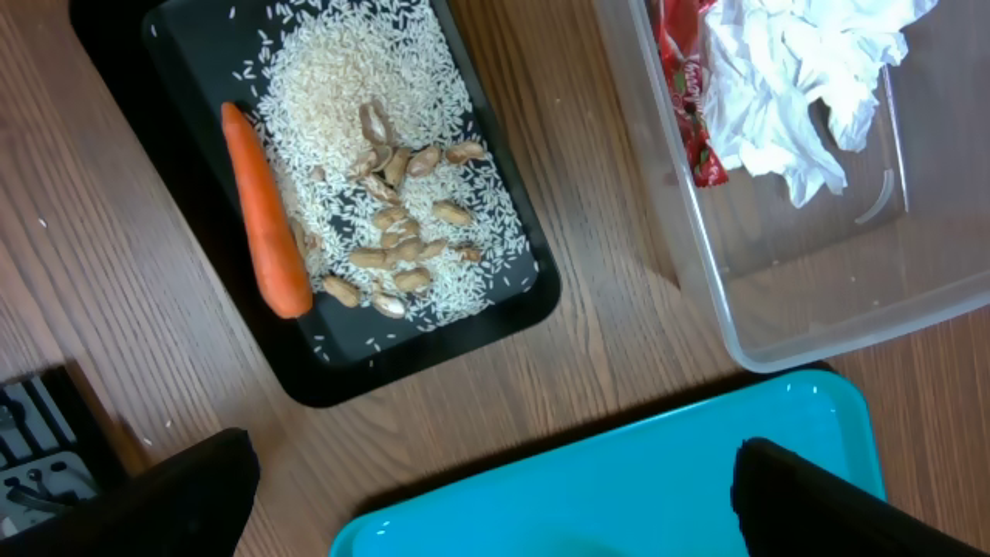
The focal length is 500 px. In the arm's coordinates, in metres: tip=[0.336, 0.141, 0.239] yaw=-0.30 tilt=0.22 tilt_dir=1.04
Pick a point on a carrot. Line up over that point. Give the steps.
Carrot: pixel (280, 269)
Where the gripper would land: (477, 243)
Gap right in the image ≈ -0.122 m
Gap up in the image ≈ -0.013 m
Image right, in the arm's axes = (cos(yaw), sin(yaw)) = (cos(-0.30), sin(-0.30)) = (0.955, -0.296)
Image up, in the arm's axes = (-sin(yaw), cos(yaw)) = (0.296, 0.955)
Move = gap right * image right + gap up * image up = -0.122 * (0.955, -0.296) + (-0.013) * (0.296, 0.955) = (-0.120, 0.024) m
Goal = tip + move = (0.336, 0.141) + (-0.120, 0.024) = (0.216, 0.165) m
Length of the move = sqrt((-0.120)^2 + 0.024^2) = 0.122 m
Lined up to begin with (within 0.02 m)? 0.122 >= 0.02, so no
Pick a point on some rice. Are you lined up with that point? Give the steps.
Rice: pixel (362, 53)
Where the gripper would land: (477, 243)
Gap right in the image ≈ -0.068 m
Gap up in the image ≈ 0.115 m
Image right, in the arm's axes = (cos(yaw), sin(yaw)) = (cos(-0.30), sin(-0.30)) = (0.955, -0.296)
Image up, in the arm's axes = (-sin(yaw), cos(yaw)) = (0.296, 0.955)
Move = gap right * image right + gap up * image up = -0.068 * (0.955, -0.296) + 0.115 * (0.296, 0.955) = (-0.031, 0.130) m
Goal = tip + move = (0.336, 0.141) + (-0.031, 0.130) = (0.305, 0.271) m
Length of the move = sqrt((-0.031)^2 + 0.130^2) = 0.134 m
Lined up (within 0.02 m)? 0.134 >= 0.02, so no
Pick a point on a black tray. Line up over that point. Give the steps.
Black tray: pixel (187, 152)
Where the gripper would land: (477, 243)
Gap right in the image ≈ -0.177 m
Gap up in the image ≈ 0.058 m
Image right, in the arm's axes = (cos(yaw), sin(yaw)) = (cos(-0.30), sin(-0.30)) = (0.955, -0.296)
Image up, in the arm's axes = (-sin(yaw), cos(yaw)) = (0.296, 0.955)
Move = gap right * image right + gap up * image up = -0.177 * (0.955, -0.296) + 0.058 * (0.296, 0.955) = (-0.152, 0.108) m
Goal = tip + move = (0.336, 0.141) + (-0.152, 0.108) = (0.184, 0.249) m
Length of the move = sqrt((-0.152)^2 + 0.108^2) = 0.186 m
Lined up to begin with (within 0.02 m)? 0.186 >= 0.02, so no
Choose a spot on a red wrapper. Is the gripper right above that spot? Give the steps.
Red wrapper: pixel (682, 31)
Where the gripper would land: (477, 243)
Gap right in the image ≈ 0.111 m
Gap up in the image ≈ 0.123 m
Image right, in the arm's axes = (cos(yaw), sin(yaw)) = (cos(-0.30), sin(-0.30)) = (0.955, -0.296)
Image up, in the arm's axes = (-sin(yaw), cos(yaw)) = (0.296, 0.955)
Move = gap right * image right + gap up * image up = 0.111 * (0.955, -0.296) + 0.123 * (0.296, 0.955) = (0.142, 0.085) m
Goal = tip + move = (0.336, 0.141) + (0.142, 0.085) = (0.478, 0.226) m
Length of the move = sqrt(0.142^2 + 0.085^2) = 0.165 m
Lined up (within 0.02 m)? 0.165 >= 0.02, so no
